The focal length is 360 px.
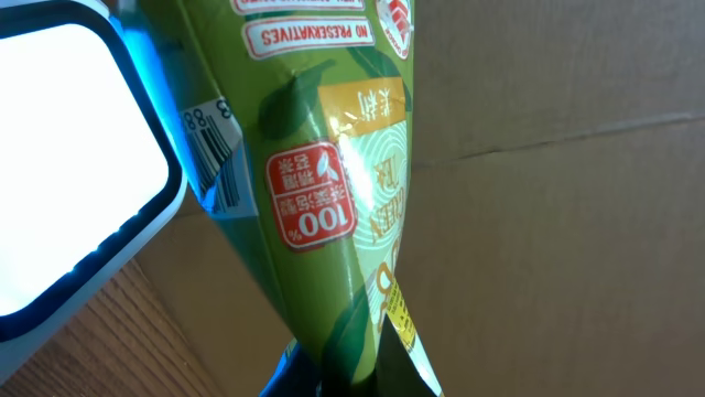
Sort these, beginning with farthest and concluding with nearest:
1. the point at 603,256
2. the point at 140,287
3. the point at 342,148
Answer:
the point at 603,256 → the point at 140,287 → the point at 342,148

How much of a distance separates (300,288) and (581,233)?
0.916 ft

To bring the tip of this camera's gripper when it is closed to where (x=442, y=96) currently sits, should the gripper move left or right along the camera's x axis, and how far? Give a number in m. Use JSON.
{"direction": "right", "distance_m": 0.059}

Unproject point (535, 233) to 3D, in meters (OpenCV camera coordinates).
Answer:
(0.144, 0.028, 0.274)

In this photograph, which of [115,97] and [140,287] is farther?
[140,287]

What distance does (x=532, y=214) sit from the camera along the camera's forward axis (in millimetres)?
266

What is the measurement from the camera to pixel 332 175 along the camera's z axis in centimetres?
6.4

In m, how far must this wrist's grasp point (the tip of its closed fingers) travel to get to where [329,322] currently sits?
0.03

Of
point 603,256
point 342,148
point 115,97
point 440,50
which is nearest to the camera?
point 342,148

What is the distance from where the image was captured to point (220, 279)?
0.28 meters

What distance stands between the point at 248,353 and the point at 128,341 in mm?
124

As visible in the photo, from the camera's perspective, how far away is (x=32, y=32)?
0.329ft

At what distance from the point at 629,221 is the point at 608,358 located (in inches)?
6.48

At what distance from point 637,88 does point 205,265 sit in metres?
0.31

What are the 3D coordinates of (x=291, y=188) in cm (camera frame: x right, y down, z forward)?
(-1.0, -0.2, 6.2)

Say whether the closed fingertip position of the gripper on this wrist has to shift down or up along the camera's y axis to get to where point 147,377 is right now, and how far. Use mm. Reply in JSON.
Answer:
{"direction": "down", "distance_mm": 82}

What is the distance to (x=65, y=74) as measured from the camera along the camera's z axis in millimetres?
109

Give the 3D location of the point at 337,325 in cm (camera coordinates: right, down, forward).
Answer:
(-0.2, 2.4, 6.5)

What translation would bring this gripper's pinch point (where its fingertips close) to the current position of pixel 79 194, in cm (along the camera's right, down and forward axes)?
(-8.6, -3.6, 1.8)

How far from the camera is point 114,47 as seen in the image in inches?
4.78

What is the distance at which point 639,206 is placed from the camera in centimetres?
26.1

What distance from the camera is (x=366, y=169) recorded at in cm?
6.9

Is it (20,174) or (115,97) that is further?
(115,97)

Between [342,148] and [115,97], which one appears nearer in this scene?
[342,148]

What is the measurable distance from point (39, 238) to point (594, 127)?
0.29 meters

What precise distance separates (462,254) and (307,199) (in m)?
0.24

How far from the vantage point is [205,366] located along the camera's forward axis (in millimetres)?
299
